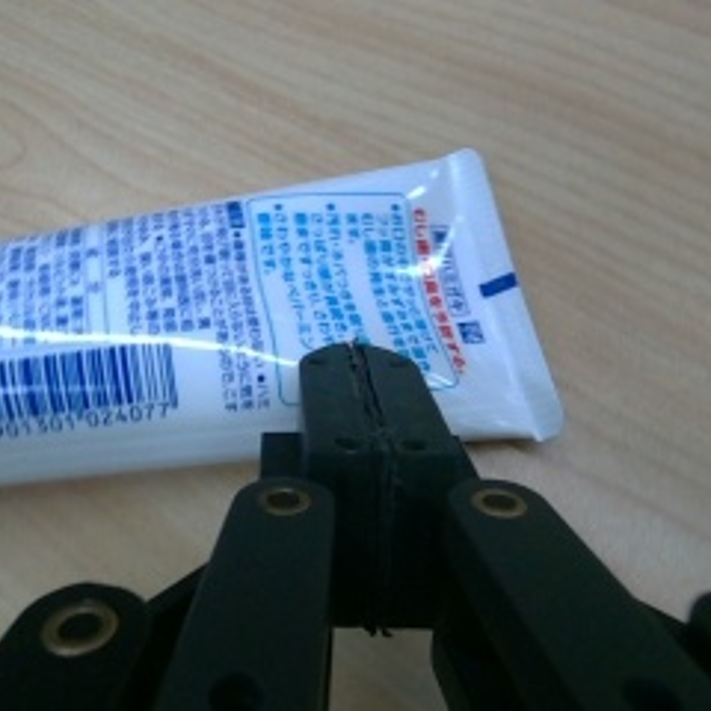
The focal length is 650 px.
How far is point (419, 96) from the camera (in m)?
0.147
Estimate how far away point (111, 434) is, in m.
0.115
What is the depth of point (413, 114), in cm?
14.5
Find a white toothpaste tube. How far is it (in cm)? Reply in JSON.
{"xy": [78, 351], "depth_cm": 11.2}
